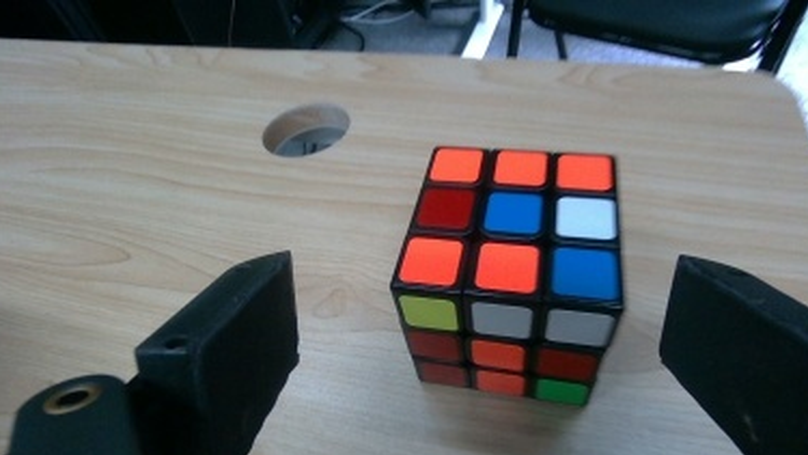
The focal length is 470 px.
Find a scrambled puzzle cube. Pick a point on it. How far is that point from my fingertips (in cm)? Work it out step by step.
Where the fingertips would meet: at (469, 285), depth ≈ 11.2 cm
Scrambled puzzle cube: at (511, 270), depth ≈ 11.5 cm
Forward = object depth - fingertip depth = 11.5 - 11.2 = 0.3 cm
Right of the fingertips ≈ 1.1 cm
Down from the fingertips ≈ -0.4 cm
Total distance = √(forward² + right² + down²) = √(0.3² + 1.1² + (-0.4)²) = 1.2 cm
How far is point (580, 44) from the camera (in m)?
1.457
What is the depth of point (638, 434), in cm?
14.1
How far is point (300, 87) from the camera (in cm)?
29.4
